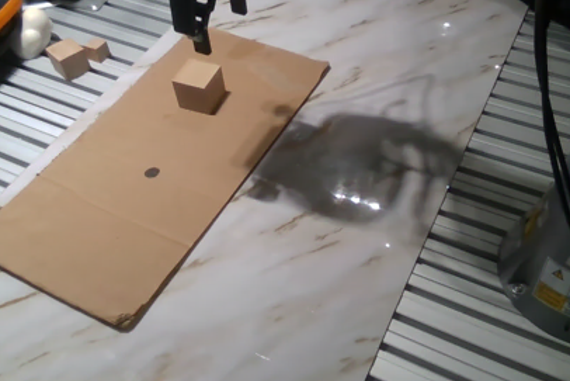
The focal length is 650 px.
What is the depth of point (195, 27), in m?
0.757
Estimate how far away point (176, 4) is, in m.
0.738
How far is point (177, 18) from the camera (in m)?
0.753
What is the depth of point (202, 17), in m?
0.765
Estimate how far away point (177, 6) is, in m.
0.739
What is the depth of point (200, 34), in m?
0.780
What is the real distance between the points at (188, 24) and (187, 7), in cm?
2.2
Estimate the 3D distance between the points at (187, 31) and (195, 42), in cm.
3.5
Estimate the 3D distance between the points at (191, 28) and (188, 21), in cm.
1.0
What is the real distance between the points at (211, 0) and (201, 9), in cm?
1.6
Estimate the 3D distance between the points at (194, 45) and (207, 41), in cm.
1.7
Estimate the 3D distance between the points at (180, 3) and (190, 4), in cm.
1.2
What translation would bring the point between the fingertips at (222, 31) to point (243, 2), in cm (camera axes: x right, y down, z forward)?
2.7, -4.0, 0.7
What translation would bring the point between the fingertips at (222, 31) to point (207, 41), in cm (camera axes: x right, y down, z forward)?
-1.3, 2.2, -4.6
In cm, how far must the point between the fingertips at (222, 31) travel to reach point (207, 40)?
5.2
